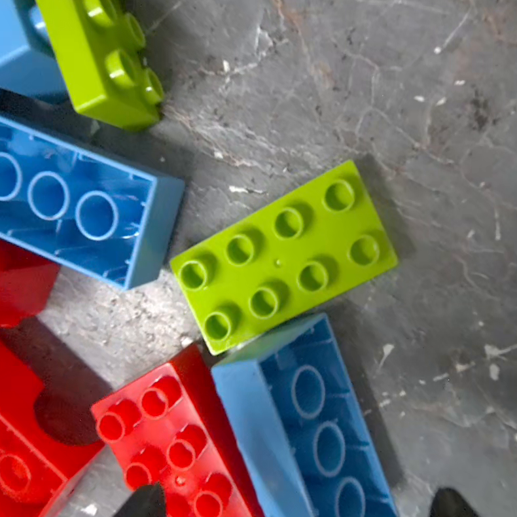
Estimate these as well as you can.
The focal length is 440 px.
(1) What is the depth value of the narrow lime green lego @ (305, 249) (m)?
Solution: 0.129 meters.
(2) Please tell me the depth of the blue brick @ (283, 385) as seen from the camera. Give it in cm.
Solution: 11.8 centimeters.
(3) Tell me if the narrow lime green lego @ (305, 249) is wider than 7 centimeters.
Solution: Nope.
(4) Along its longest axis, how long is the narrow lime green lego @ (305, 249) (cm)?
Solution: 6.2 centimeters.
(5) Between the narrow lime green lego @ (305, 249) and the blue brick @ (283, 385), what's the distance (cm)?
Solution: 3.7 centimeters.
